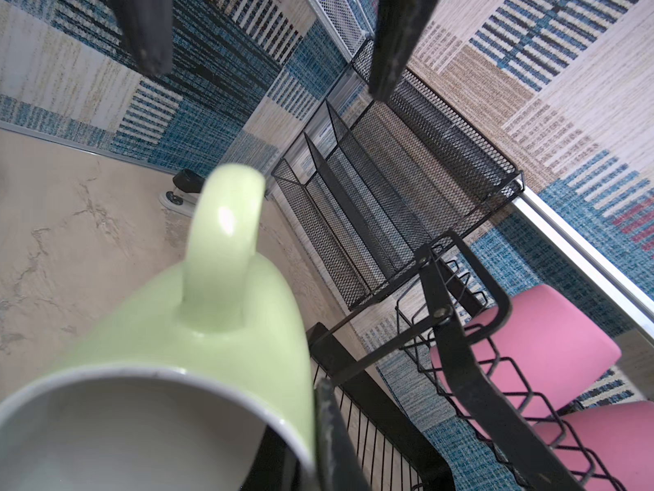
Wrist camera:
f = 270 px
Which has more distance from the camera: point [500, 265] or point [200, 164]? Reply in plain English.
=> As for point [200, 164] and point [500, 265], the farther away is point [200, 164].
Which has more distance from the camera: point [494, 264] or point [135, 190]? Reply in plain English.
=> As for point [135, 190] and point [494, 264], the farther away is point [494, 264].
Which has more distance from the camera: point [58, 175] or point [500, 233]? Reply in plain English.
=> As for point [500, 233] and point [58, 175], the farther away is point [500, 233].
